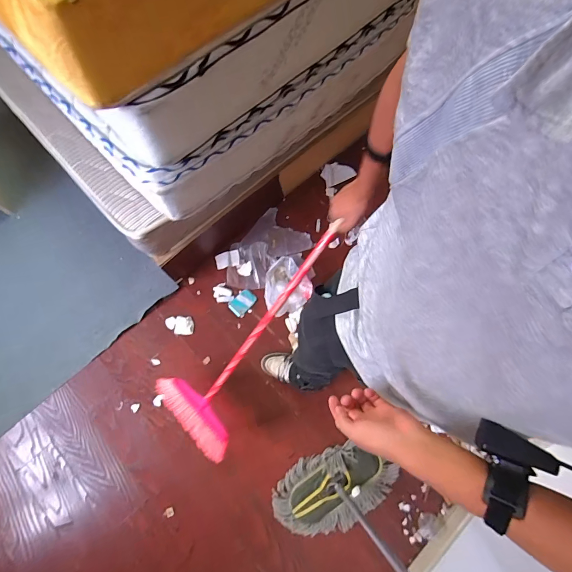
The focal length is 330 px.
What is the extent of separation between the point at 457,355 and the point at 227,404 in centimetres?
106.0

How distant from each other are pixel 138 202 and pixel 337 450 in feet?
3.679

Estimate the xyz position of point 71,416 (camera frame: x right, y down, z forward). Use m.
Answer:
(-0.817, 0.498, 1.251)

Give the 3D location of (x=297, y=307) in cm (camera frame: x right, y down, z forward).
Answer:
(4.7, 8.8, 136.5)

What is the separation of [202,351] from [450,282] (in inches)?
47.50

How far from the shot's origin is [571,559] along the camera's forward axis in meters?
0.303

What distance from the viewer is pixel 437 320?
0.292 m

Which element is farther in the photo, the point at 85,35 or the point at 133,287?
the point at 133,287

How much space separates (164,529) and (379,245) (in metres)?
1.320

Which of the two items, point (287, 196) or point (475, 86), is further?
point (287, 196)

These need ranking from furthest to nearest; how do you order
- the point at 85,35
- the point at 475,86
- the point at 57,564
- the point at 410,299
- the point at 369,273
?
1. the point at 57,564
2. the point at 85,35
3. the point at 369,273
4. the point at 410,299
5. the point at 475,86

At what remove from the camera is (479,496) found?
34.8cm

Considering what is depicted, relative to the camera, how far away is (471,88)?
7.44 inches

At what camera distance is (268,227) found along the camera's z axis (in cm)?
148.5

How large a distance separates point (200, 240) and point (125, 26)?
898 millimetres

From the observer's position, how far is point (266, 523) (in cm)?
119.2

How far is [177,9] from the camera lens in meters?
0.587

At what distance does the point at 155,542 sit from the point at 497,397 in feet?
4.452

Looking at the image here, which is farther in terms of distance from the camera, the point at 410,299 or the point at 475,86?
the point at 410,299

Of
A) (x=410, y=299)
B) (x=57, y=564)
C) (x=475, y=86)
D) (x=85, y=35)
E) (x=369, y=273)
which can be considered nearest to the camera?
(x=475, y=86)

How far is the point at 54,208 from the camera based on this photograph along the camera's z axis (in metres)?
1.531

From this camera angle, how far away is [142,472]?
1.215 meters

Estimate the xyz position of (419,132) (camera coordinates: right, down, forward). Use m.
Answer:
(0.100, -0.115, 0.246)
